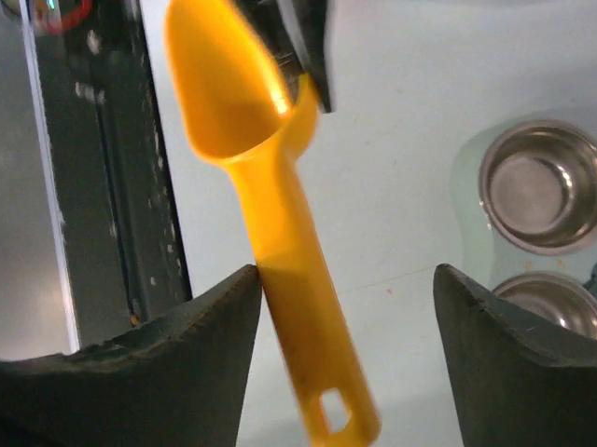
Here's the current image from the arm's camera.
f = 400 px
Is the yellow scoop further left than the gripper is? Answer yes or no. Yes.
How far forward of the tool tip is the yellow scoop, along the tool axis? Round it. Roughly 3 in.
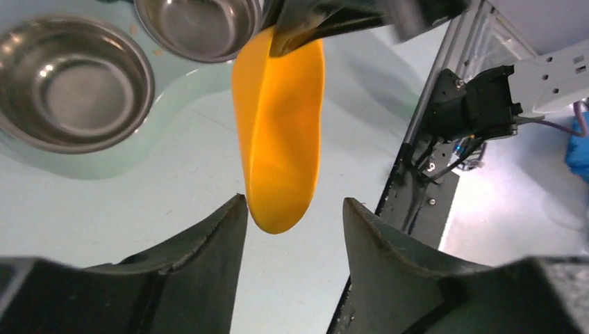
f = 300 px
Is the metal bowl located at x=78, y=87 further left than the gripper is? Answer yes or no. Yes.
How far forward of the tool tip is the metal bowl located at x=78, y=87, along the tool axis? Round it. Roughly 7 in.
